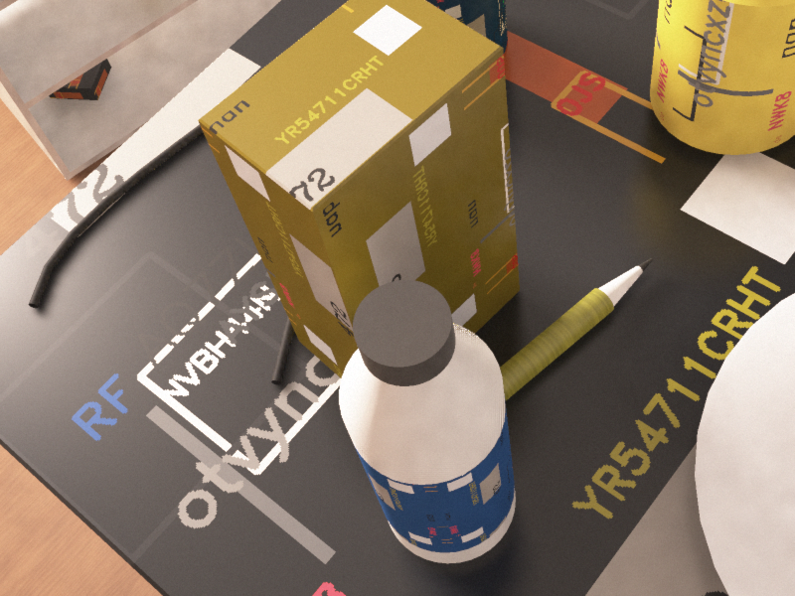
Input: Tell me which of the box near x=375, y=168 and the spot at x=558, y=426 sits nearer to the lens.
Output: The box near x=375, y=168.
Input: does the marker near x=565, y=331 sit closer to the lens than the bottle near x=429, y=423 does
Output: No.
Input: From where the camera sits, does the spot at x=407, y=261 lie nearer than the spot at x=517, y=160?
Output: Yes.
Input: Please give distance of the box near x=375, y=168 from the marker near x=565, y=331. (Unit: centimeters)
Output: 15.8 centimetres.
